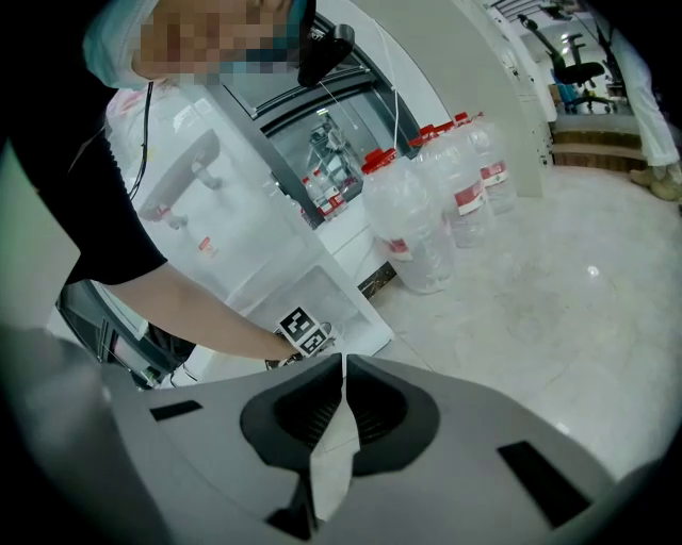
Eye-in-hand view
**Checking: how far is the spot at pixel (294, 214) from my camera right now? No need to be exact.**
0.31 m.

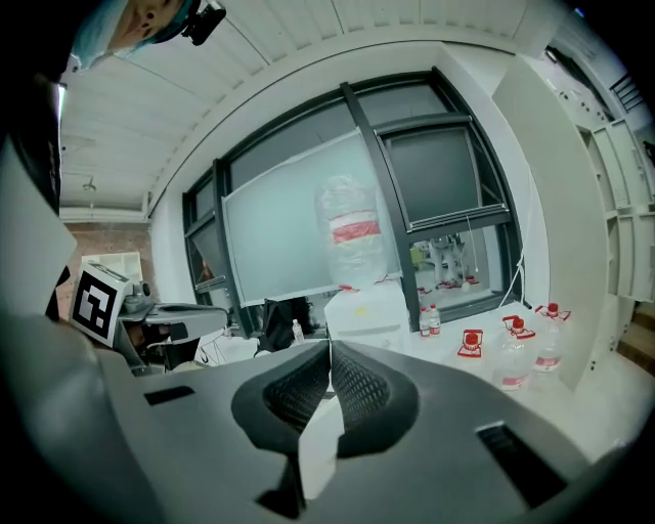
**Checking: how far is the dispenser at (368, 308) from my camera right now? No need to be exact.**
0.57 m.

